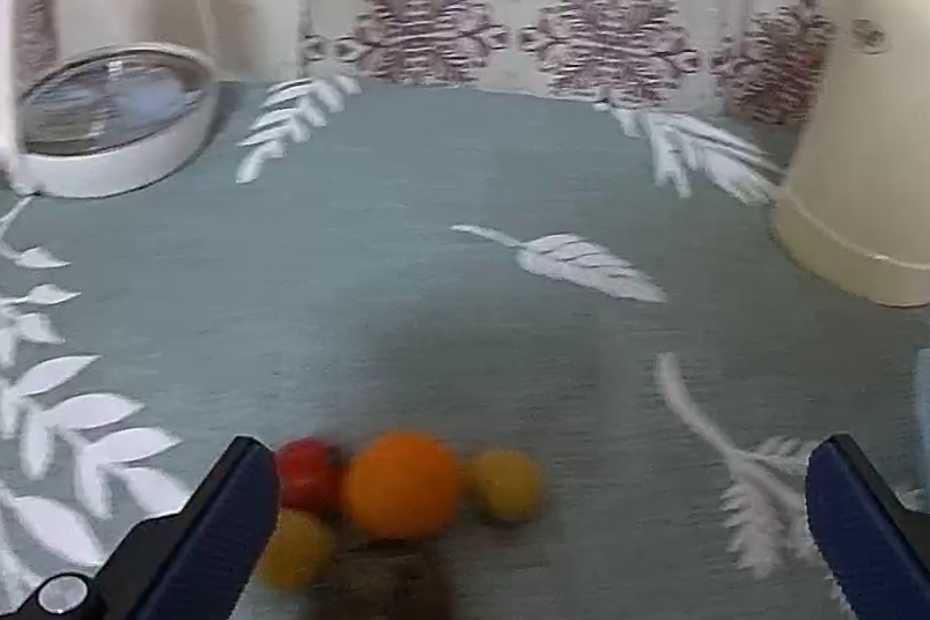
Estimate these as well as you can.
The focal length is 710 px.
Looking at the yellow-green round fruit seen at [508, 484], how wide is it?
24 mm.
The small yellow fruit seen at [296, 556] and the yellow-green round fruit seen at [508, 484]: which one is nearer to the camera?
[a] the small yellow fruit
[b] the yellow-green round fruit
a
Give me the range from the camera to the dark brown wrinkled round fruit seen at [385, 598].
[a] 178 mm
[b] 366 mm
a
